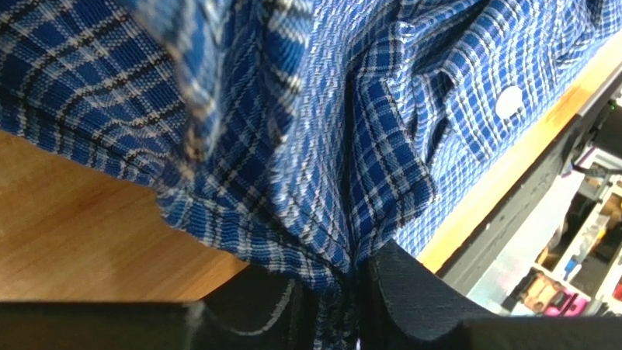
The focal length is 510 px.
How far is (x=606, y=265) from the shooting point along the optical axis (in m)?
4.130

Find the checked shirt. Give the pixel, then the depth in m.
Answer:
(421, 46), 0.139 m

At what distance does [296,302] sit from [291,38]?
0.140ft

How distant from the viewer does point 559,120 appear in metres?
0.480

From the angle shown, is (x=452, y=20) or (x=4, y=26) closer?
(x=4, y=26)

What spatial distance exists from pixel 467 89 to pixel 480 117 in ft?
0.078

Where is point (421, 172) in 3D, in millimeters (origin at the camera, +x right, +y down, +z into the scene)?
(25, -1, 112)

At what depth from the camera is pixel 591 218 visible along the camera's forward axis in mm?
4327

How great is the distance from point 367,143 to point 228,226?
4.0 cm

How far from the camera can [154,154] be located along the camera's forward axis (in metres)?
0.092

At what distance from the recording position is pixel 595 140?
0.625 m

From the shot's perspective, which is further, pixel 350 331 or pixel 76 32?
pixel 350 331

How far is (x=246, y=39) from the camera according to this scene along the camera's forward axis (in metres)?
0.084

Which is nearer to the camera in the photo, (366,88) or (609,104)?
(366,88)

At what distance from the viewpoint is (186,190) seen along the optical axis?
9.6 centimetres

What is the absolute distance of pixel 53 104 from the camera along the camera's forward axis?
80 millimetres

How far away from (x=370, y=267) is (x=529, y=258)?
94.9 centimetres

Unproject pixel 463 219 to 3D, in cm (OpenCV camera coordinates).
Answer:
(11.4, 3.3, 36.9)
